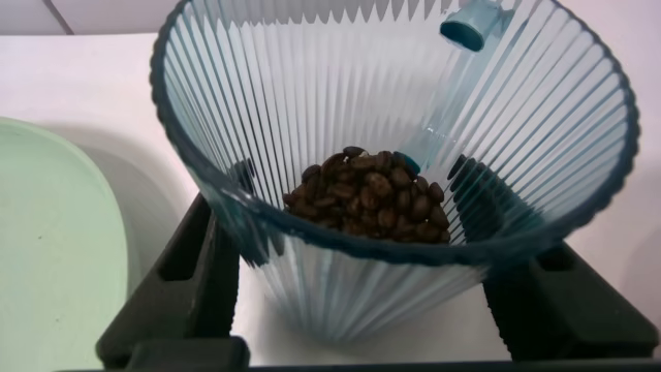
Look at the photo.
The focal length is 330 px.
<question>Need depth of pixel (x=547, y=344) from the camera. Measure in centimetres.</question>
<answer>About 7.0 centimetres.</answer>
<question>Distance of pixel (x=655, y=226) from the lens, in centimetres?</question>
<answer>About 16.0 centimetres.</answer>
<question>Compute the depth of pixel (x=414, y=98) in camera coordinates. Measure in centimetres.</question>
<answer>About 12.2 centimetres.</answer>
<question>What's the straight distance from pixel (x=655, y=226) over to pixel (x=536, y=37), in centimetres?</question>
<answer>About 13.9 centimetres.</answer>
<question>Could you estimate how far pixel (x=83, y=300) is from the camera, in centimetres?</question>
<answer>About 13.8 centimetres.</answer>
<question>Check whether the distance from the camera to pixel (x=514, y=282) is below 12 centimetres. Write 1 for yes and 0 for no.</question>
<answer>1</answer>
